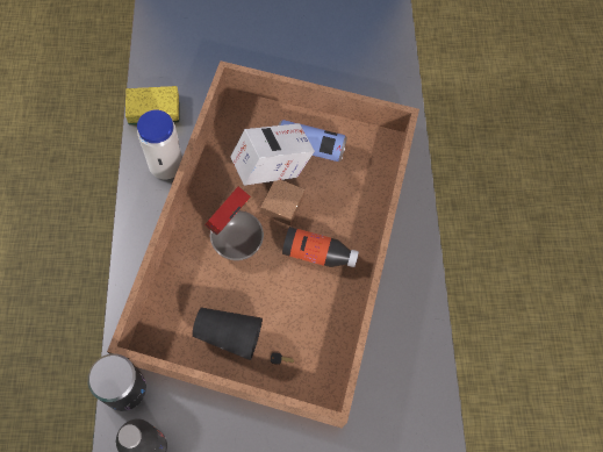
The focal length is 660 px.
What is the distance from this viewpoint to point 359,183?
1.286m

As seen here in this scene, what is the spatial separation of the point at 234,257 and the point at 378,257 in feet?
0.852

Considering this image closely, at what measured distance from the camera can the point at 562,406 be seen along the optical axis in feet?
5.719

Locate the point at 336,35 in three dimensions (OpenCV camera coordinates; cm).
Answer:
(7.5, -41.2, 142.7)

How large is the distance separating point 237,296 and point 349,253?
21.4 centimetres

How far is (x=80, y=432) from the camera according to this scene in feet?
5.415

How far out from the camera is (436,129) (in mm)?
2052

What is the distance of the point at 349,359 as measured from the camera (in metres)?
1.151

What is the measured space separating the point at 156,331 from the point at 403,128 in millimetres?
619

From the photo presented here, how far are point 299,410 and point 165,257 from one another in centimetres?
37.0

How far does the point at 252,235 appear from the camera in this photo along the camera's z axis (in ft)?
4.018

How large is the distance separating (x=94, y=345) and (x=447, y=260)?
39.20 inches

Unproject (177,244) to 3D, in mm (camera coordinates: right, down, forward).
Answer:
(-230, 34, 1217)

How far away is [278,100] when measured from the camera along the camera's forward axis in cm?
134.8

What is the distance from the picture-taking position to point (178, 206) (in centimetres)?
122.1

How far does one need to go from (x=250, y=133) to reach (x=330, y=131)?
183 mm

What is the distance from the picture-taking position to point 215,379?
1054 millimetres

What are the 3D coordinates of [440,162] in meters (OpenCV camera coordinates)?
(0.419, -0.193, 2.008)
